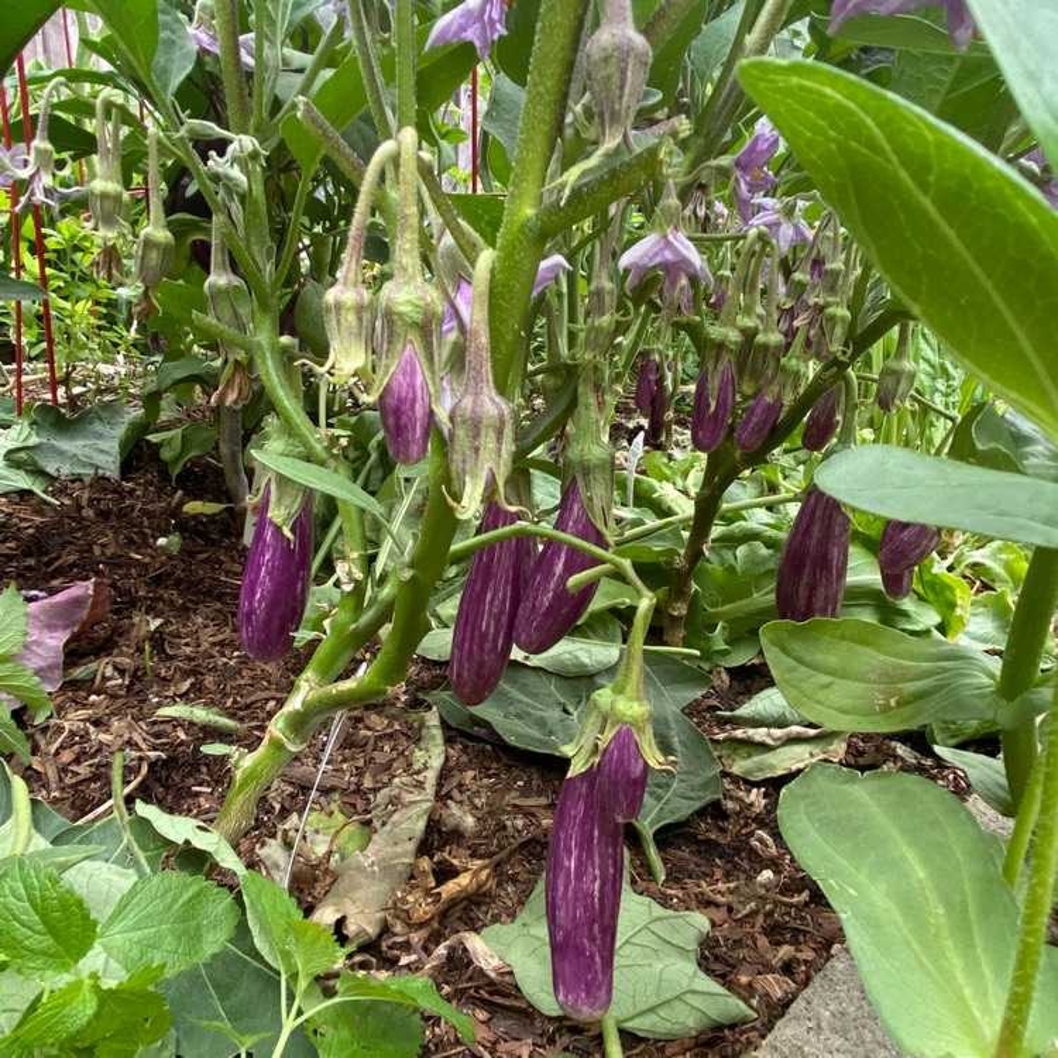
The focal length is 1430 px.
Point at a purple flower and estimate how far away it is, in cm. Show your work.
Pixel: (754, 167)
Edge pixels: (742, 222), (766, 119)
Size in the image = √((766 - 742)² + (222 - 119)²) = 106 px
Real size ≈ 5.1 cm
Distance from the camera = focal length · real size / size in the image = 1430 · 5.1 / 106 = 68.8 cm
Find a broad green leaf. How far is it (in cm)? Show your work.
Pixel: (559, 713)
Edge pixels: (426, 696), (717, 761)
Size in the image = √((717 - 426)² + (761 - 696)²) = 298 px
Real size ≈ 13.0 cm
Distance from the camera = focal length · real size / size in the image = 1430 · 13.0 / 298 = 62.4 cm
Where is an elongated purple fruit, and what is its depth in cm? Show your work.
Pixel: (584, 896)
Edge pixels: (584, 772), (584, 1020)
Size in the image = 1020 - 772 = 248 px
Real size ≈ 8.1 cm
Distance from the camera = focal length · real size / size in the image = 1430 · 8.1 / 248 = 46.7 cm
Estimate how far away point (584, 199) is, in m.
0.423
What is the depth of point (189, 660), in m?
0.655
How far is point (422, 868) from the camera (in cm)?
55.6
